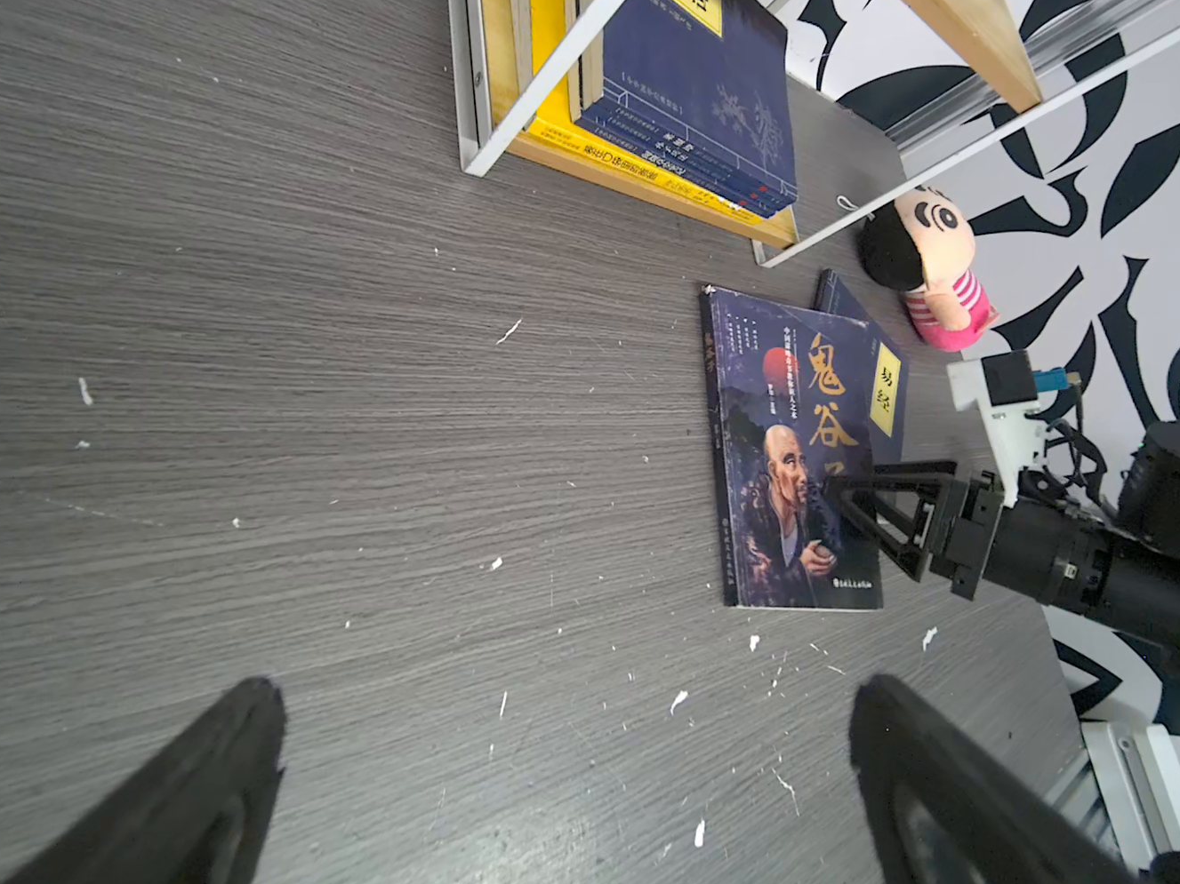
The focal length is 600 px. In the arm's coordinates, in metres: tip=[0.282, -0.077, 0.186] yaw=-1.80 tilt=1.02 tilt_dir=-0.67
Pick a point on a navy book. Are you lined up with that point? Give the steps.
Navy book: at (793, 362)
Spot straight below the gripper: (292, 684)
Error right in the picture ≈ 0.344 m
Error up in the picture ≈ 0.210 m
Picture right, in the arm's axes = (cos(yaw), sin(yaw)) = (cos(-1.80), sin(-1.80)) = (-0.227, -0.974)
Picture up, in the arm's axes = (-sin(yaw), cos(yaw)) = (0.974, -0.227)
Move = error right × picture right + error up × picture up = 0.344 × (-0.227, -0.974) + 0.210 × (0.974, -0.227) = (0.126, -0.383) m
New position = tip + move = (0.282, -0.077) + (0.126, -0.383) = (0.408, -0.460) m
Length of the move = √(0.126² + (-0.383)²) = 0.403 m
Lined up (within 0.02 m)? 0.403 ≥ 0.02, so no
